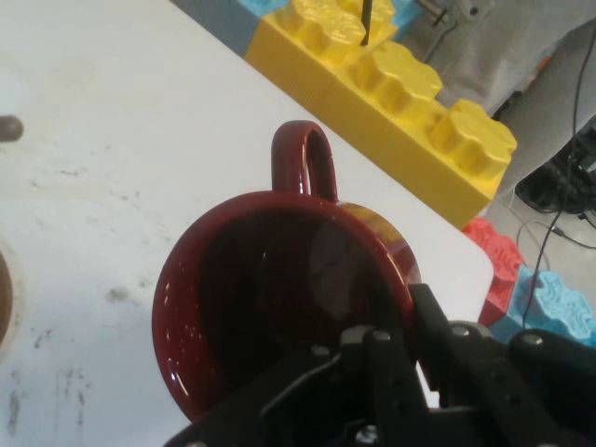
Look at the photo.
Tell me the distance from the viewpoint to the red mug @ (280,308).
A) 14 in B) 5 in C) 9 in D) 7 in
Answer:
C)
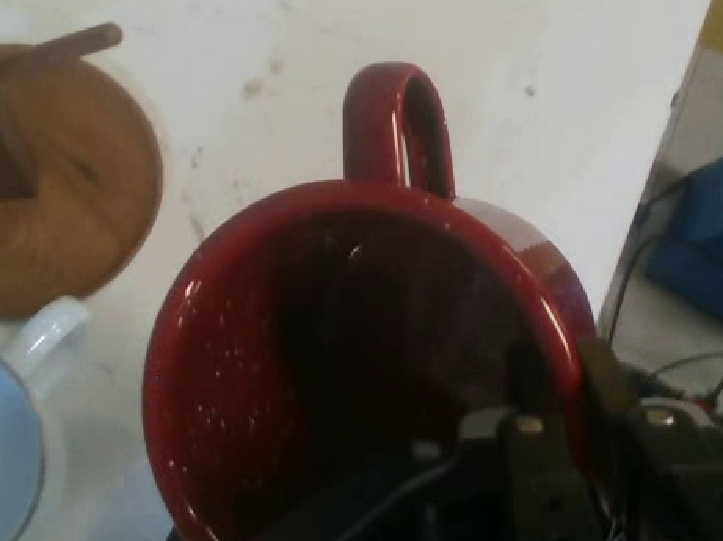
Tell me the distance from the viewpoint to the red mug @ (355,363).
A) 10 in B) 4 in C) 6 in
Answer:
A)
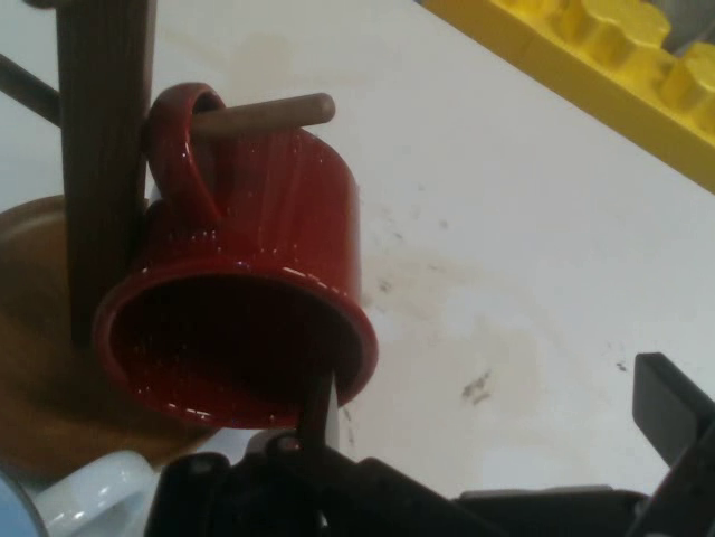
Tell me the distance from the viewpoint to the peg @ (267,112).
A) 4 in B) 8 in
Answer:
B)
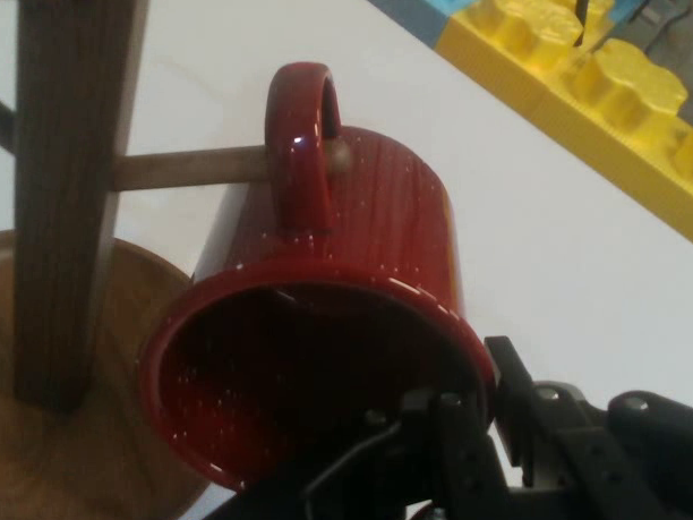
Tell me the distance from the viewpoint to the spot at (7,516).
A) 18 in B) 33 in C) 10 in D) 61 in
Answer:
C)
